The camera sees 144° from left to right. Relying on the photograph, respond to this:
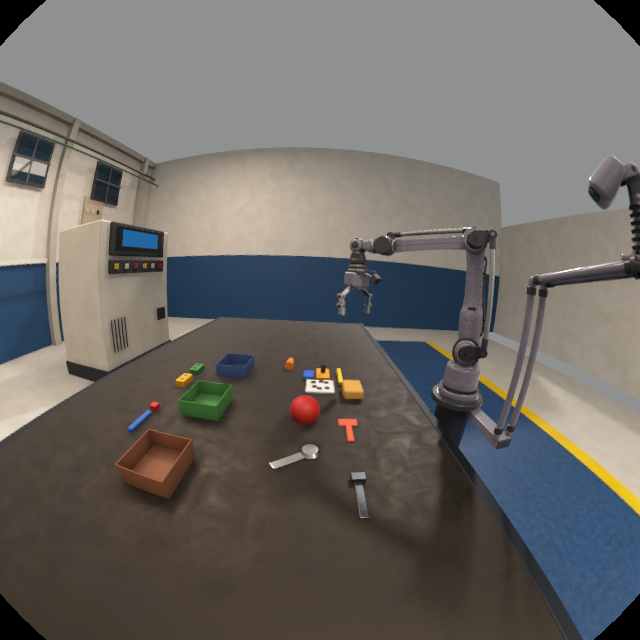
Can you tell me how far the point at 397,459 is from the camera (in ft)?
1.515

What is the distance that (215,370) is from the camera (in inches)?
34.52

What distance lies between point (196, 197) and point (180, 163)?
4.205 feet

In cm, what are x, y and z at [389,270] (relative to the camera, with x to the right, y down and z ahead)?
(165.1, -117.6, 579.8)

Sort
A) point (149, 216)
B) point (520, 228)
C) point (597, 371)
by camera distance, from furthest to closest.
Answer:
point (149, 216)
point (520, 228)
point (597, 371)

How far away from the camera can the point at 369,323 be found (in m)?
6.034

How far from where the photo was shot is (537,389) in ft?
8.012

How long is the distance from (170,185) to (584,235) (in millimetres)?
9673

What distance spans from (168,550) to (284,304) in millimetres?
5819

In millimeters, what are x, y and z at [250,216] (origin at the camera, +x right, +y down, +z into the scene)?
(-1658, -2470, 5561)

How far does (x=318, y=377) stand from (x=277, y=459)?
42.4 centimetres

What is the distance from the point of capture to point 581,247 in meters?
2.880

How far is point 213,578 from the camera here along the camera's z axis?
0.182 metres

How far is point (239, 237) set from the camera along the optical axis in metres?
5.653

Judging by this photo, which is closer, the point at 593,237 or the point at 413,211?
the point at 593,237

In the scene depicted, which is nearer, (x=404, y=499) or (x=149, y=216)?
(x=404, y=499)

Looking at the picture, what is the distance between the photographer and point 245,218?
556.8 centimetres

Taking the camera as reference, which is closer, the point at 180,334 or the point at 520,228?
the point at 180,334

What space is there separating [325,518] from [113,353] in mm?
2958

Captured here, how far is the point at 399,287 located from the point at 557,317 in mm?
3850

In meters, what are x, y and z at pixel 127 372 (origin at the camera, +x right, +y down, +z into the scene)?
(-0.719, 0.196, 0.744)

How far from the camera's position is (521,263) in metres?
4.842

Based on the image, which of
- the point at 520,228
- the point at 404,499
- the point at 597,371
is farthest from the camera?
the point at 520,228
